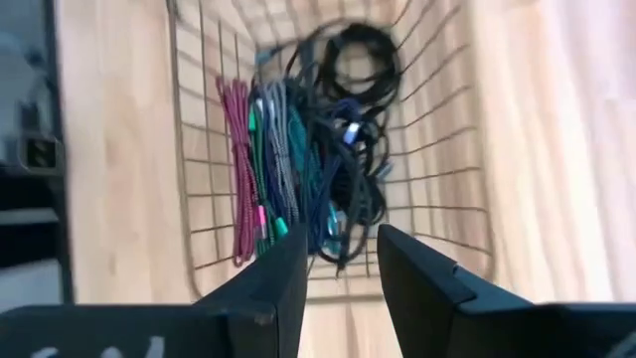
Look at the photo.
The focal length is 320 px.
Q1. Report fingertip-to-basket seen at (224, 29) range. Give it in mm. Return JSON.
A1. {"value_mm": 361}

